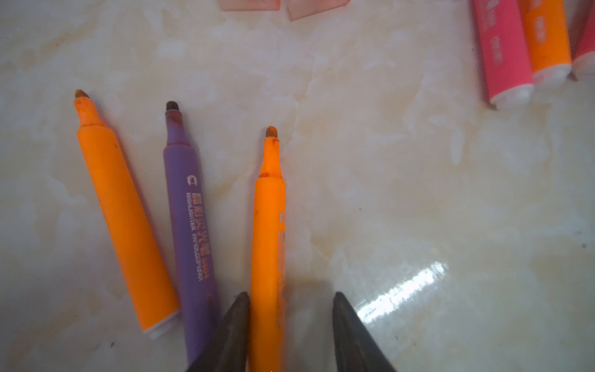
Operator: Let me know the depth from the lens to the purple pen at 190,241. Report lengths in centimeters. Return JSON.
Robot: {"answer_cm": 9.1}
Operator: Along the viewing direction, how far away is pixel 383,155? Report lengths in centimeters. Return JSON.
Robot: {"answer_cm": 10.9}
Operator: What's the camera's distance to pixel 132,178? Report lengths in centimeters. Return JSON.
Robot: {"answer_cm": 11.0}
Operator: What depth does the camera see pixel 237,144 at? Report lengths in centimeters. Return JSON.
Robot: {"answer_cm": 11.2}
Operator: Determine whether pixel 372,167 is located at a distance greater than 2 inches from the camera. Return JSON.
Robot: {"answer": true}
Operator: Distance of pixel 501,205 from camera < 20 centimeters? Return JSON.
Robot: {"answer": true}
